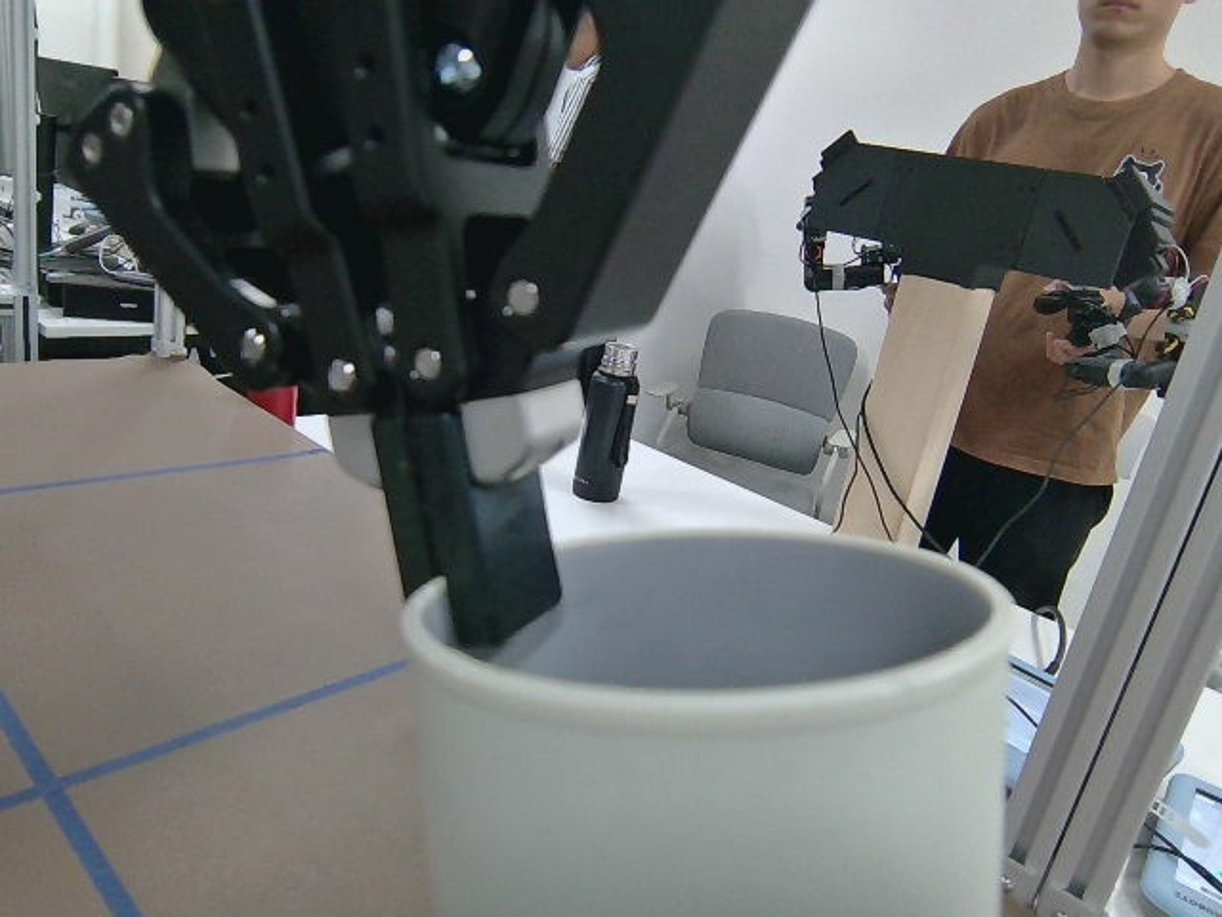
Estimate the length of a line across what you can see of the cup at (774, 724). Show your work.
Actual span ≈ 7.6 cm
Endpoints: (417, 724), (1003, 724)
Apparent span = 1003 - 417 = 586 px
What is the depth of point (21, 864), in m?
0.42
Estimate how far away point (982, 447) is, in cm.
149.4
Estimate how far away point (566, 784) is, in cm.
9.8
